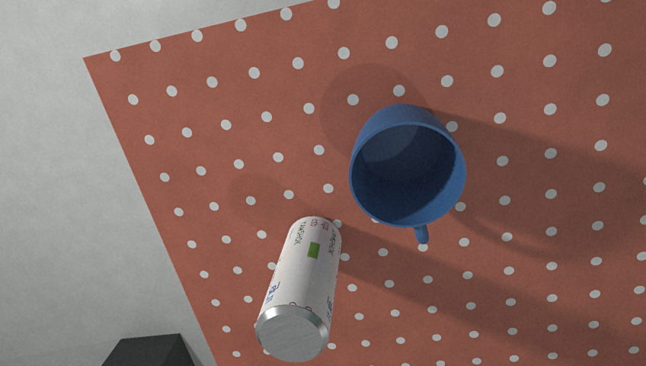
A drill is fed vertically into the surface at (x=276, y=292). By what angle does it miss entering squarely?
90 deg.
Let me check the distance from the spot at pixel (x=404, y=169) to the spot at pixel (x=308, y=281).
13 cm.
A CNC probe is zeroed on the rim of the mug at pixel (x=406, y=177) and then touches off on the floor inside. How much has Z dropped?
7 cm.
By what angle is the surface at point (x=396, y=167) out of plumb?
90 deg.
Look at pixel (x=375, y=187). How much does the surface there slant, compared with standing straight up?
6 deg.
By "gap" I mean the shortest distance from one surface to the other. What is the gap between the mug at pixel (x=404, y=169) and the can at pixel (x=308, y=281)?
6 cm.
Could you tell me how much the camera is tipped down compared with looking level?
64 deg.
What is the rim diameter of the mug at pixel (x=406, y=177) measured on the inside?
8 cm.
